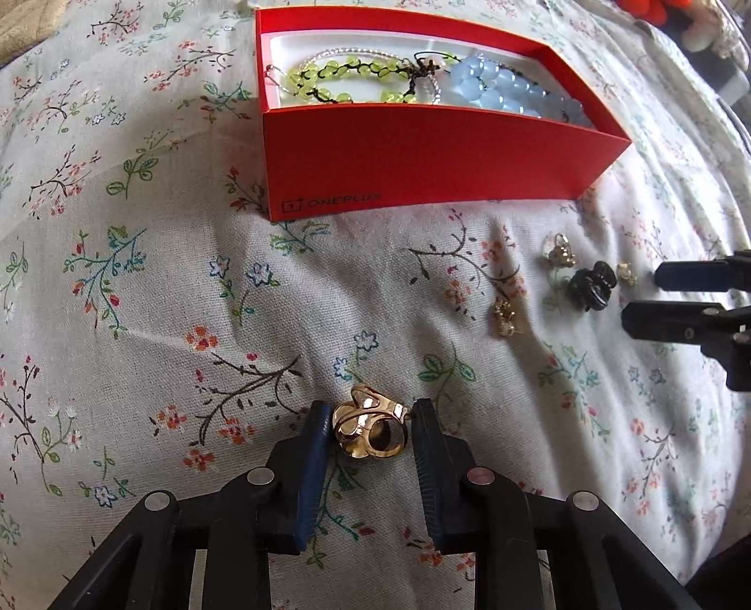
Input: Looking at this photo's reflection in a mirror, which side of the picture is the floral bed cover at (147,278) on, left or right? Return JSON.
Output: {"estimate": "right"}
Input: If one sentence says the floral bed cover at (147,278) is not left of centre and another says the floral bed cover at (147,278) is not right of centre, which sentence is correct, the second or the first? Return JSON.
Output: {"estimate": "the second"}
